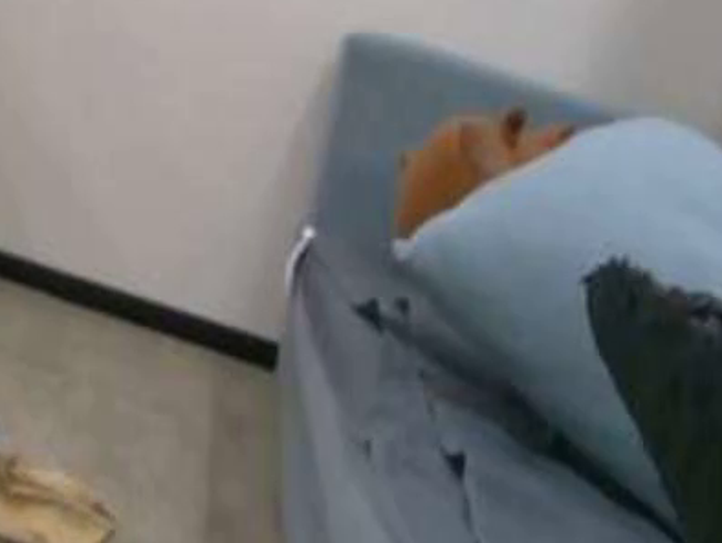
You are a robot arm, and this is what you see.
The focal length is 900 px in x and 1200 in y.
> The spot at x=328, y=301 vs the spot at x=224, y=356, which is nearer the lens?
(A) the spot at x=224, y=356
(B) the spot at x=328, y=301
(B) the spot at x=328, y=301
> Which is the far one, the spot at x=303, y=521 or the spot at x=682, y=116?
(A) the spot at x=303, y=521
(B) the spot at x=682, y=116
(B) the spot at x=682, y=116
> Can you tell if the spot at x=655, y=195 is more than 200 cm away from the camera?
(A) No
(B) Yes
(A) No
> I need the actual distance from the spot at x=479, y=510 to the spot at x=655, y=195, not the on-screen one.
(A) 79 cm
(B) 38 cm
(B) 38 cm
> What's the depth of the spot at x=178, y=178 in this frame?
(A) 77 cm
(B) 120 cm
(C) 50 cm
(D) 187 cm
(D) 187 cm
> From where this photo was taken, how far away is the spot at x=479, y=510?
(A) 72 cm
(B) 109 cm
(A) 72 cm
